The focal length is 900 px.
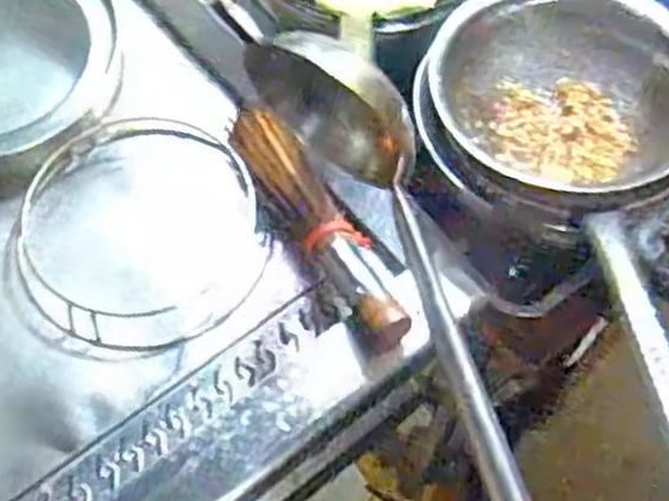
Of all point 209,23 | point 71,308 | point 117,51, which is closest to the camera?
point 71,308

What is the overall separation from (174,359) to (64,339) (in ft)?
0.345

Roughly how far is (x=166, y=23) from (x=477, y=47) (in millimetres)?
394

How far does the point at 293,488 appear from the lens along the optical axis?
1.003 m

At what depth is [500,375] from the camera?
2.910 ft

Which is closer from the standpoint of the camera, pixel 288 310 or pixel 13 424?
pixel 13 424

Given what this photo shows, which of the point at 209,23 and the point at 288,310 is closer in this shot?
the point at 288,310

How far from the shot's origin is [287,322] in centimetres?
86.5

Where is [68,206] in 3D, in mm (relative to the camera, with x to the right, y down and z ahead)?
(-274, -45, 911)

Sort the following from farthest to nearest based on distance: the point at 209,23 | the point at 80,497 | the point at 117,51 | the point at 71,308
1. the point at 209,23
2. the point at 117,51
3. the point at 71,308
4. the point at 80,497

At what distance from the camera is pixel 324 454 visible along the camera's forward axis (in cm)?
100.4

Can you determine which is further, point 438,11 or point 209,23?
point 209,23

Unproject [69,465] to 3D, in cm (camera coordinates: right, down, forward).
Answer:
(-23.3, 18.9, 78.1)

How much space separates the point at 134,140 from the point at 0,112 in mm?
272

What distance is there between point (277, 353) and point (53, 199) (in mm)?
286

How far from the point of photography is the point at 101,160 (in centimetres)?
93.7

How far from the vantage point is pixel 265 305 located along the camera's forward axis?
2.873 ft

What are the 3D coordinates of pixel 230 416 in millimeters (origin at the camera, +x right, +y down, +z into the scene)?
(-90, 143, 772)

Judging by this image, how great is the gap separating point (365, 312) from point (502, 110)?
0.264m

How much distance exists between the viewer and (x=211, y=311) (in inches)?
34.16

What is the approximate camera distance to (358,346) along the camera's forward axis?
831 millimetres

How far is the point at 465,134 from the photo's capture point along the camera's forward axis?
0.852 meters

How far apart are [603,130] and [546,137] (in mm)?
57
